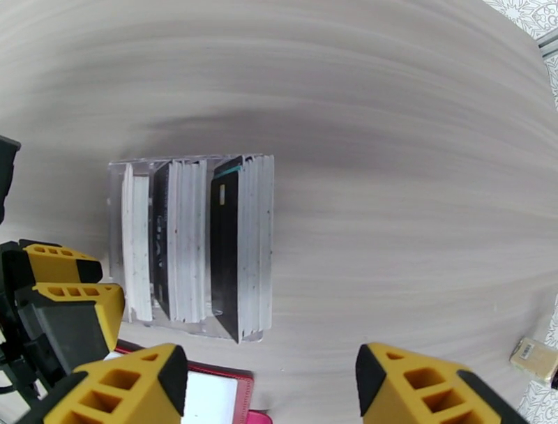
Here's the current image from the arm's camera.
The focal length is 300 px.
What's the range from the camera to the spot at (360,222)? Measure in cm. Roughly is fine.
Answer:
Approx. 22 cm
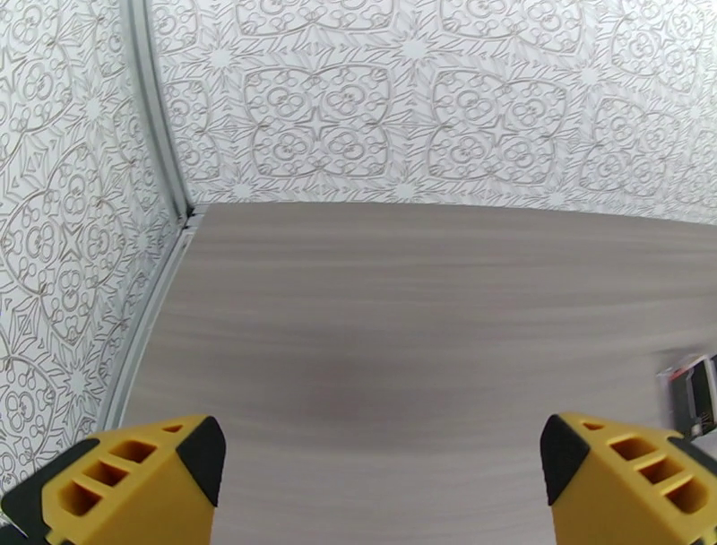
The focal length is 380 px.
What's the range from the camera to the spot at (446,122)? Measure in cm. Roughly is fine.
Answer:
Approx. 45 cm
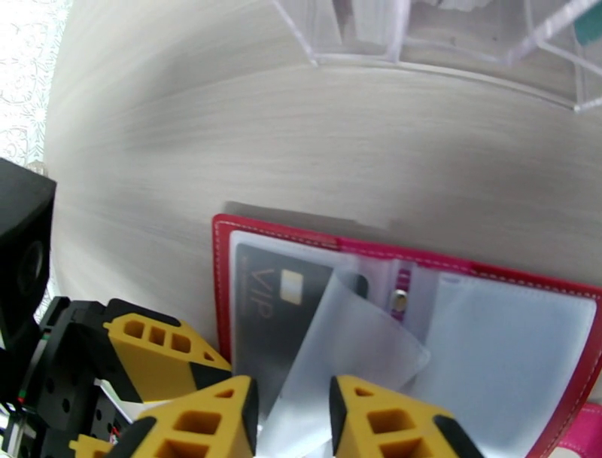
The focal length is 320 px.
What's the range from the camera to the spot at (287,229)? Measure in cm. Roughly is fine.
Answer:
Approx. 11 cm
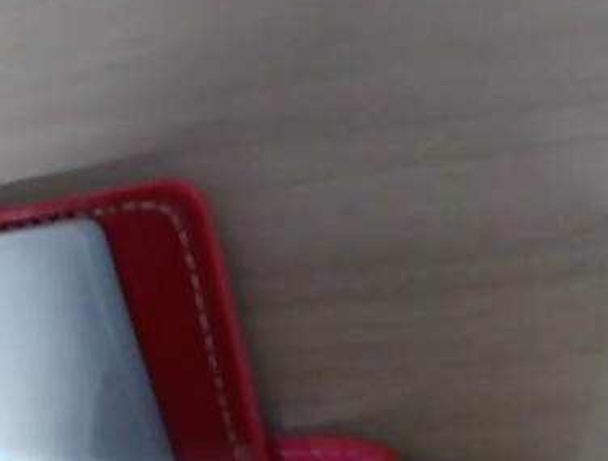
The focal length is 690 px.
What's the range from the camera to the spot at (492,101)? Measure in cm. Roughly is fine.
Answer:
Approx. 8 cm
